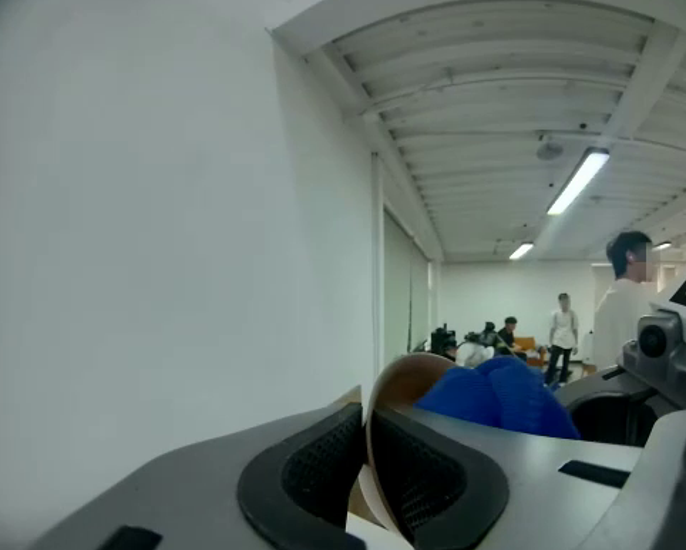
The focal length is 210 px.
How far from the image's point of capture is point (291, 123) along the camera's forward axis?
2.693 feet

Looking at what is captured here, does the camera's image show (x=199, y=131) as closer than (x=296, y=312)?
Yes

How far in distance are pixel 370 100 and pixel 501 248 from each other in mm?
3986

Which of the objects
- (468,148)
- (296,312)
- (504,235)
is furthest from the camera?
(504,235)

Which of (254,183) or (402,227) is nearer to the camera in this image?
(254,183)

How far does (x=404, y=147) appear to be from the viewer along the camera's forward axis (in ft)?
5.74

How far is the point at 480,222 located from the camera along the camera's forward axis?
309.6 centimetres

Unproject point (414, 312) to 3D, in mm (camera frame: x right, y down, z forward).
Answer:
(1171, 606, 3350)

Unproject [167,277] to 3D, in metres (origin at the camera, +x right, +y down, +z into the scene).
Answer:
(-0.409, -0.004, 0.433)

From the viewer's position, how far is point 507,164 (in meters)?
1.68

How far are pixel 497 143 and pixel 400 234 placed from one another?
1587 mm

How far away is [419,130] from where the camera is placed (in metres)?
1.52

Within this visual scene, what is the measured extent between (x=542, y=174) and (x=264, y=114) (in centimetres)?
256.4

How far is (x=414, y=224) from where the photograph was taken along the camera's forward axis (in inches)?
114.86

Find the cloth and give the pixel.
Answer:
(498, 399)

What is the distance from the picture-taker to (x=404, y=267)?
116.56 inches

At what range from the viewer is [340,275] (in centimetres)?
111.6

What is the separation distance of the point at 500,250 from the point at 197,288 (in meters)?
4.89

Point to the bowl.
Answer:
[399,376]
